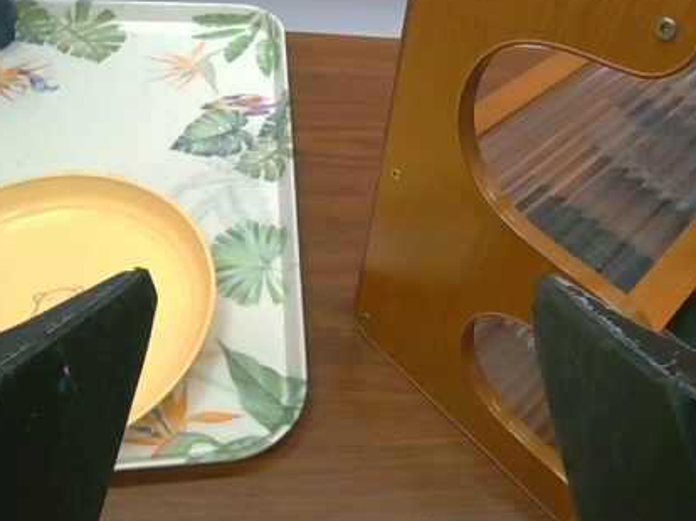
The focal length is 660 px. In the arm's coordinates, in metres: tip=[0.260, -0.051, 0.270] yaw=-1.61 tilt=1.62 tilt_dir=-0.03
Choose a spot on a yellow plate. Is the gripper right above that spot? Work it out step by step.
Yellow plate: at (32, 242)
Going straight down, the gripper lands: below the image
Error right in the image ≈ -0.199 m
Error up in the image ≈ 0.192 m
Image right, in the arm's axes = (cos(yaw), sin(yaw)) = (cos(-1.61), sin(-1.61)) = (-0.039, -0.999)
Image up, in the arm's axes = (-sin(yaw), cos(yaw)) = (0.999, -0.039)
Move = error right · image right + error up · image up = -0.199 · (-0.039, -0.999) + 0.192 · (0.999, -0.039) = (0.200, 0.191) m
New position = tip + move = (0.260, -0.051) + (0.200, 0.191) = (0.460, 0.140) m
Distance to move = √(0.200² + 0.191²) = 0.277 m
Lined up (within 0.02 m)? 0.277 ≥ 0.02, so no
